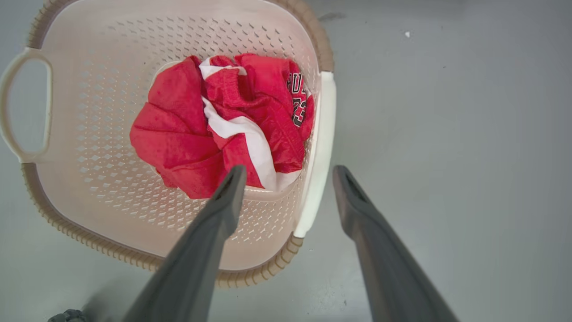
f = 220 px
The 3D distance between the spot at pixel <511, 96> and the spot at pixel <222, 213> comes to 14.2 inches.
Measured from the camera, the farther of the spot at pixel <511, 96> and the spot at pixel <222, 213> is the spot at pixel <511, 96>.
The spot at pixel <375, 56> appears at a camera distance of 11.2 inches.
From the lens, the spot at pixel <109, 66> is about 11.6 inches away.
